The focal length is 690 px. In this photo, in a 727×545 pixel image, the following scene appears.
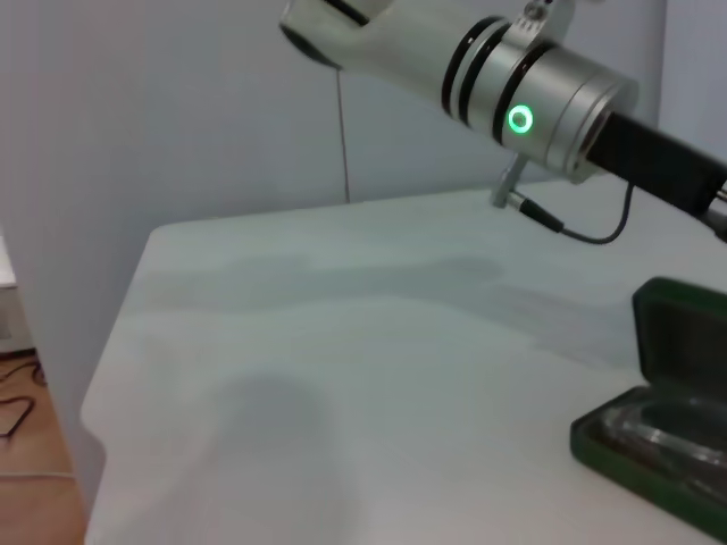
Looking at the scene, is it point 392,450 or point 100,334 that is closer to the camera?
point 392,450

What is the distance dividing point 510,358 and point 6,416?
6.445ft

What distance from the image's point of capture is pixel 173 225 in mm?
767

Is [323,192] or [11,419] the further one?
[11,419]

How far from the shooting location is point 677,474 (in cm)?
30.1

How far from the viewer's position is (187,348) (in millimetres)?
490

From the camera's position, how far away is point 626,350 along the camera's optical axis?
0.437 meters

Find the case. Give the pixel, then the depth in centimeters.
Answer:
(677, 332), 32.4 centimeters

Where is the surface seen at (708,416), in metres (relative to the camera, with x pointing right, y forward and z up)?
(0.157, 0.324, -0.066)

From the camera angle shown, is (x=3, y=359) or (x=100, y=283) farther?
(x=3, y=359)

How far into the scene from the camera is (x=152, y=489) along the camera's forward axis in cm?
34.6

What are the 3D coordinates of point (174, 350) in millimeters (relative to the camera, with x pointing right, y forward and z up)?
(-139, 488, -54)

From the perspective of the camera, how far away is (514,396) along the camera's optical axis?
0.394 m

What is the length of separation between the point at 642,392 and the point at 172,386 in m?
0.279

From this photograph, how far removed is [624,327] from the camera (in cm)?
46.9

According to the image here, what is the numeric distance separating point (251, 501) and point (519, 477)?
0.128m

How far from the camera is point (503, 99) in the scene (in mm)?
359

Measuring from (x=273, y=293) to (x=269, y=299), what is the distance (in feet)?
0.042

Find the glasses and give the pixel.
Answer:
(666, 421)
